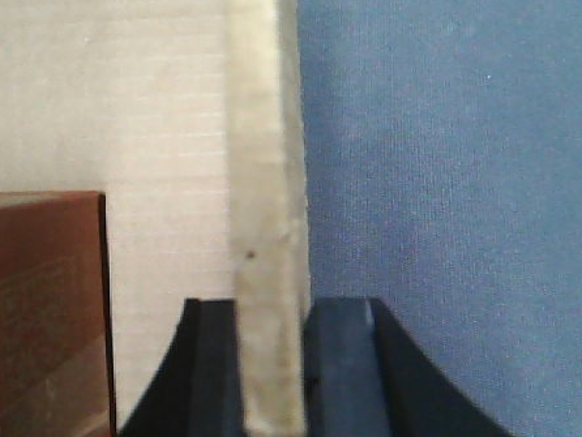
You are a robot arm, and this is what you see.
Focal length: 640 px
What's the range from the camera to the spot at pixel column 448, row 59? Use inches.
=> ~16.9 in
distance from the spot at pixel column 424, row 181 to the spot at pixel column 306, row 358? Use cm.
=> ~32.9 cm
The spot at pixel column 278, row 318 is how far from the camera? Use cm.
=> ~7.9 cm
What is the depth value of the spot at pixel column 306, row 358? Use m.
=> ~0.097 m
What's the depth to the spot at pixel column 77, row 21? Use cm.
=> ~26.2 cm
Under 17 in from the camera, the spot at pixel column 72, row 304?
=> yes
